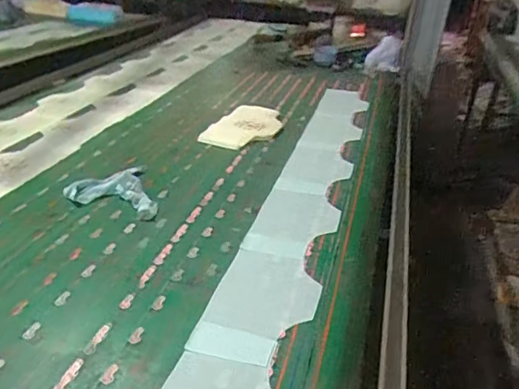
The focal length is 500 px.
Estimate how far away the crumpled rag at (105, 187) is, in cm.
109.1
